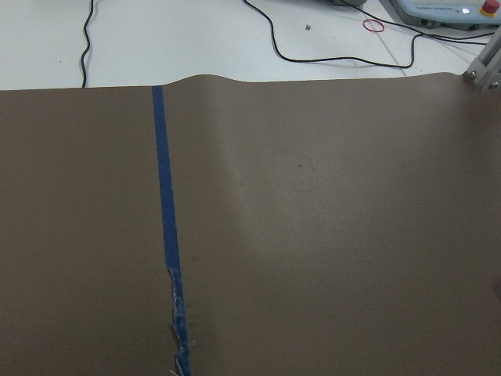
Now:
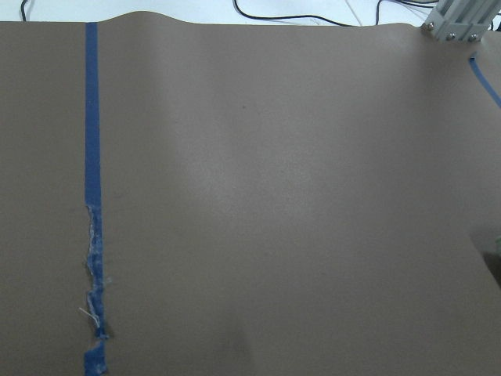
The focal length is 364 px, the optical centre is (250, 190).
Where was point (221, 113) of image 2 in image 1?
[281, 172]
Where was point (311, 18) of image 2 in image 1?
[349, 59]
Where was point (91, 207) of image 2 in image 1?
[172, 270]
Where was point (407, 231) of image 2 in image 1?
[464, 290]
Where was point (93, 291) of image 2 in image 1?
[180, 354]
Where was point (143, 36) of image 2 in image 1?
[204, 98]
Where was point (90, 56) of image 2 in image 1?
[159, 120]
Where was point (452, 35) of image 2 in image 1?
[494, 84]
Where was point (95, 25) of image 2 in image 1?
[161, 88]
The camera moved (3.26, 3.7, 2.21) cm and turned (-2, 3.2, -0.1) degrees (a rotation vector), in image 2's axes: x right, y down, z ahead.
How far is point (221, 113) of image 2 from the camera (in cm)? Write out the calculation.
Same point in image 1: (281, 172)
Lens distortion: small
With the camera's turn undone = (281, 172) rotated by (2, -3.2, 0.1) degrees = (261, 159)
Shift in y = 159 - 113 = 46 px
Pixels from centre = 159 - 190 = -31 px
Depth = (focal length × move down - pixels from centre × move ahead) / shift = (364 × 3.7 - (-31) × 2.21) / 46 = (1346.8 - (-68.51)) / 46 = 1415.31 / 46 = 30.8 cm
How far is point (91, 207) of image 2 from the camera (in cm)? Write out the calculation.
Same point in image 1: (172, 270)
Lens distortion: small
With the camera's turn undone = (172, 270) rotated by (2, -3.2, 0.1) degrees = (151, 258)
Shift in x = 151 - 91 = 60 px
Pixels from centre = 151 - 250 = -99 px
Depth = (focal length × move right - pixels from centre × move ahead) / shift = (364 × 3.26 - (-99) × 2.21) / 60 = (1186.64 - (-218.79)) / 60 = 1405.43 / 60 = 23.4 cm
